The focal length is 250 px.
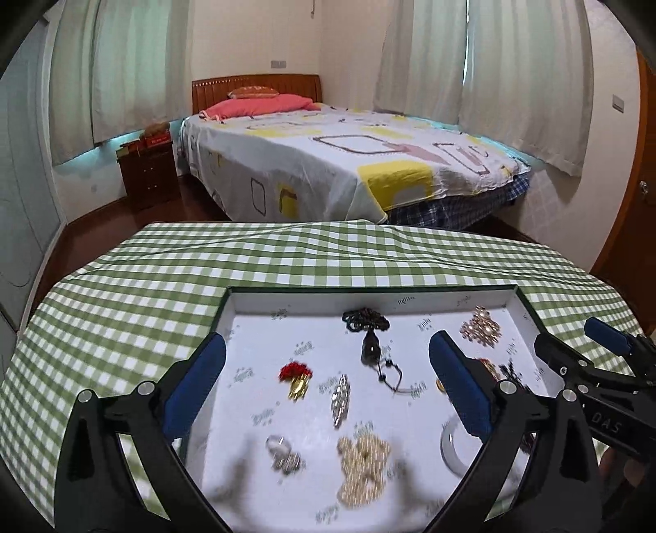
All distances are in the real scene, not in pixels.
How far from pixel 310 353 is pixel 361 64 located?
97.81 inches

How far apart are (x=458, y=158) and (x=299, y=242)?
2.480 ft

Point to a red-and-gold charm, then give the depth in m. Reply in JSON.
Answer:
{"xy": [295, 377], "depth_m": 0.191}

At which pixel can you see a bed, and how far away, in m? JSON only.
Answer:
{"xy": [348, 164], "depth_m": 0.448}

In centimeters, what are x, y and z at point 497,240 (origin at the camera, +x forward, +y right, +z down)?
(43.3, 34.5, -4.9)

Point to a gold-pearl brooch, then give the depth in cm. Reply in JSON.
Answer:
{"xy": [480, 327], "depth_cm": 23.5}

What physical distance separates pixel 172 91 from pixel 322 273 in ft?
7.194

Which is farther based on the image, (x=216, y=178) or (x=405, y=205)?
(x=216, y=178)

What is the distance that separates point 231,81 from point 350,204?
2.191 metres

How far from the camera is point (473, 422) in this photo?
0.202 ft

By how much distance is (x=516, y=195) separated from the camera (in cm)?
105.6

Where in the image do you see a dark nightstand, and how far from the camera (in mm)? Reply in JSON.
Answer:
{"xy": [148, 172], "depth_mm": 1443}

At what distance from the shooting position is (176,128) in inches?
63.19

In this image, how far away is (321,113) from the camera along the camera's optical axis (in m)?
1.512

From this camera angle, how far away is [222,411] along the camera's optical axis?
0.163m

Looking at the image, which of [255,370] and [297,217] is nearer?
[255,370]

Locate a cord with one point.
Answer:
[368,348]

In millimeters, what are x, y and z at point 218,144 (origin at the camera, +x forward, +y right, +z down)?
(946, -483, -531)

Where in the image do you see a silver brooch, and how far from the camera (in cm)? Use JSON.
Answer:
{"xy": [340, 395], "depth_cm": 18.4}

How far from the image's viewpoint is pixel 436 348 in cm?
9.7

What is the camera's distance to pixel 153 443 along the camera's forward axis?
4.1 centimetres

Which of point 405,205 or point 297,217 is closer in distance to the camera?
point 405,205

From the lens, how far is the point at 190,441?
0.394 feet
